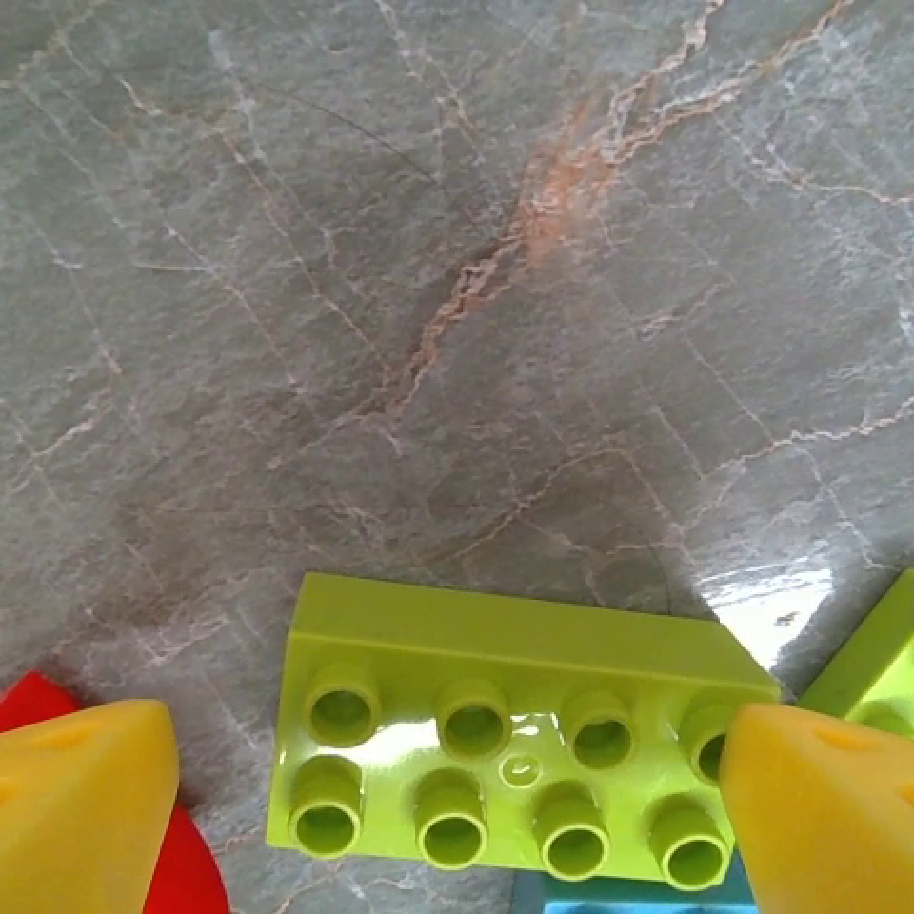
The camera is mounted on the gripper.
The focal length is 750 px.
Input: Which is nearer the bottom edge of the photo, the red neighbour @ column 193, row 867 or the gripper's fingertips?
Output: the red neighbour @ column 193, row 867
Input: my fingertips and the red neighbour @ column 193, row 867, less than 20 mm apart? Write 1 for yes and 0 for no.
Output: 0
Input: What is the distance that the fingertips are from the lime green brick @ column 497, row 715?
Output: 0.8 cm
